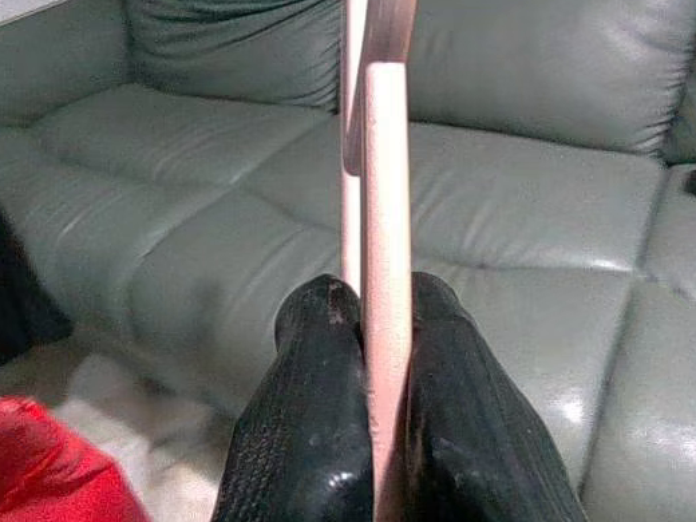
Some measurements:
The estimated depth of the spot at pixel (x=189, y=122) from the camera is 938 mm.
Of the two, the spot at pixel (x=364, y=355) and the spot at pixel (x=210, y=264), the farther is the spot at pixel (x=210, y=264).
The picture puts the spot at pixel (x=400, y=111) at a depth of 79 mm.
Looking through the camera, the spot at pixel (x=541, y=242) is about 623 mm away.
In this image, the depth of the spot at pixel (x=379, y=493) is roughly 68 mm.
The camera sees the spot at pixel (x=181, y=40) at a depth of 1002 mm.
